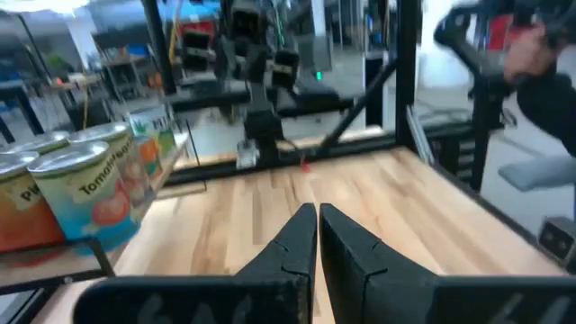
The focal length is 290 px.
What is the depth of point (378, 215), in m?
0.528
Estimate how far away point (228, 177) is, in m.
0.746
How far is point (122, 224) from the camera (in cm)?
29.9
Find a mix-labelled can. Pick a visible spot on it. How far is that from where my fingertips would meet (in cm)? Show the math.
Where the fingertips would meet: pixel (317, 215), depth ~ 11.0 cm
Mix-labelled can: pixel (29, 224), depth ~ 27.5 cm
Ahead = object depth - fingertip depth = 27.5 - 11.0 = 16.5 cm
Right of the fingertips ~ -25.9 cm
Down from the fingertips ~ 3.8 cm
Distance = sqrt(ahead**2 + right**2 + down**2) = sqrt(16.5**2 + (-25.9)**2 + 3.8**2) = 30.9 cm
